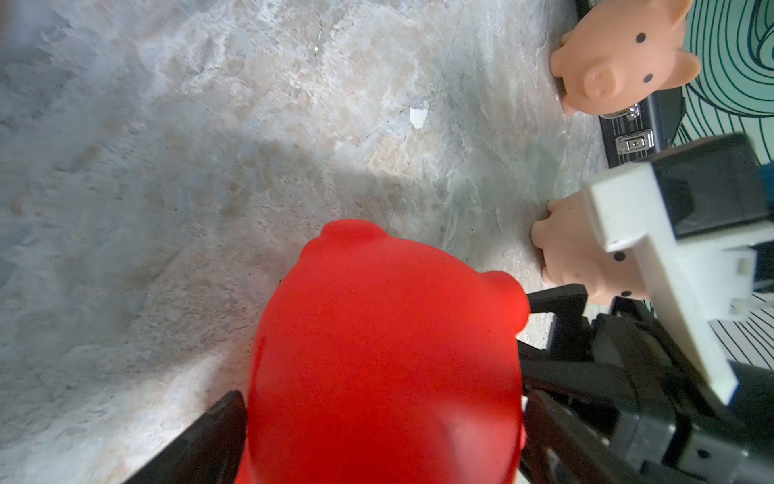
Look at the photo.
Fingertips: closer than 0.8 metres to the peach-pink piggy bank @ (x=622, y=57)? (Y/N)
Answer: Y.
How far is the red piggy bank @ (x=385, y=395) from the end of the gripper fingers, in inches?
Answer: 0.8 inches.
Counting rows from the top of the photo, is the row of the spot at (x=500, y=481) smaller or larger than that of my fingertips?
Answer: Larger.
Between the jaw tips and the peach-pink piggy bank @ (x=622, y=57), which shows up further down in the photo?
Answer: The jaw tips.
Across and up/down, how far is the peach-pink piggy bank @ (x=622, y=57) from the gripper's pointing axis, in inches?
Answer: 9.3 inches to the right, 4.9 inches up.
